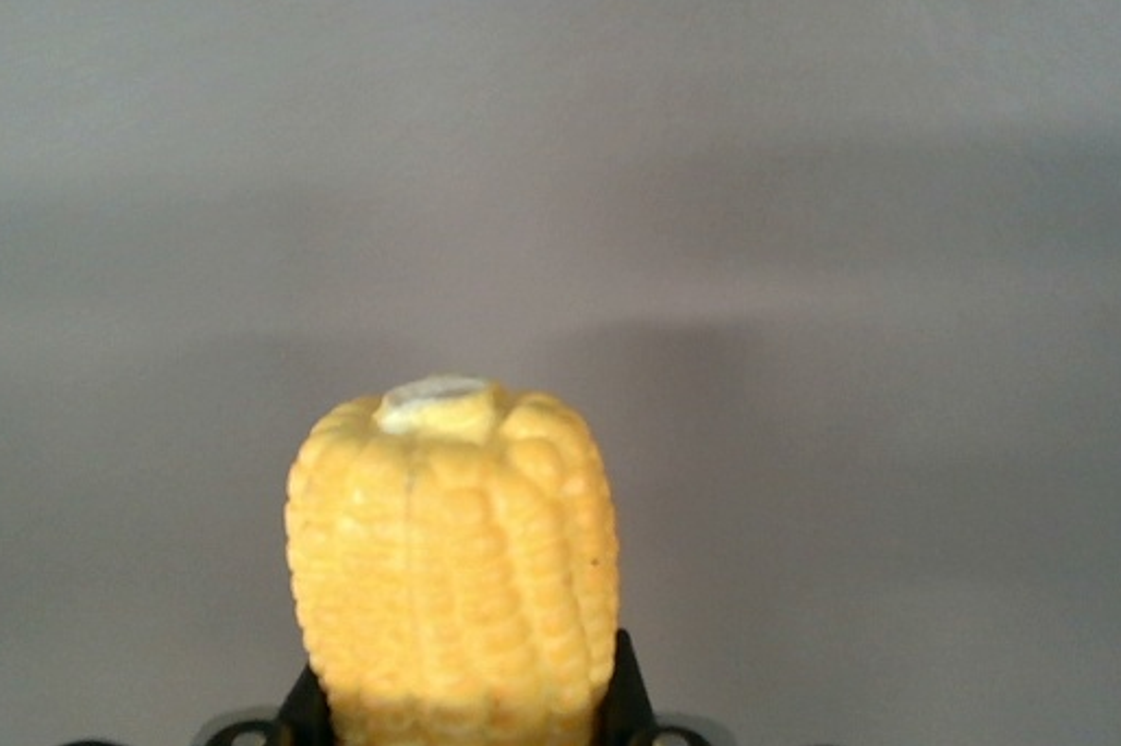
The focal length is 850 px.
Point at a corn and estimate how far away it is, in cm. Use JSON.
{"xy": [450, 500], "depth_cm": 11.5}
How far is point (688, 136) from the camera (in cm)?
20.5
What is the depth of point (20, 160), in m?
0.220
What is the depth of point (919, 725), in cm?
25.0
